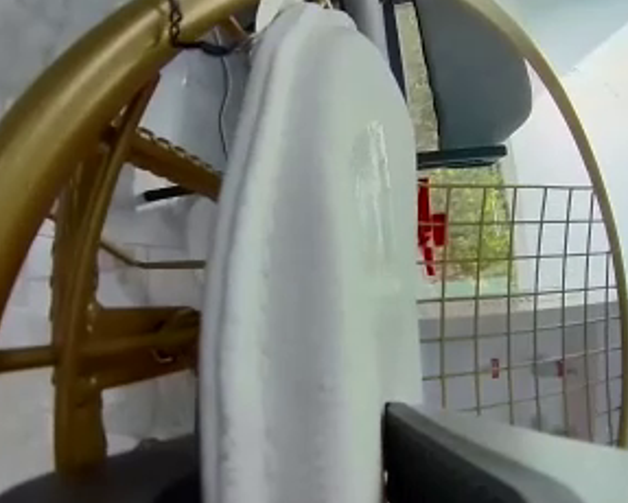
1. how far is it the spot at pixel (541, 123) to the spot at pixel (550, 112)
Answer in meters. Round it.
0.06
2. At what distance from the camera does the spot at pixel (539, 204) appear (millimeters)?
1017
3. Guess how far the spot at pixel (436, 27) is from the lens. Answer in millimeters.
658
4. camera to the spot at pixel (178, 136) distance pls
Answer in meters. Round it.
0.66
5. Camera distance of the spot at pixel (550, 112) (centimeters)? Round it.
100
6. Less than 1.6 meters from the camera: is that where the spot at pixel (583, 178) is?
Yes
